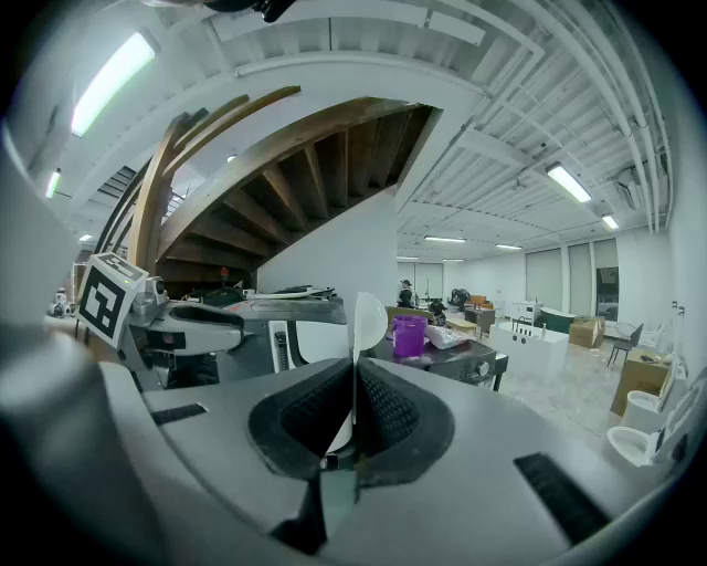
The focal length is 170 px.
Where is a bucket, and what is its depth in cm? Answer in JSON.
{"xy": [409, 328], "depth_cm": 69.6}
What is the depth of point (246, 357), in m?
0.627
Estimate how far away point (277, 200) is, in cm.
116.7
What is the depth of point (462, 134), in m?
0.977
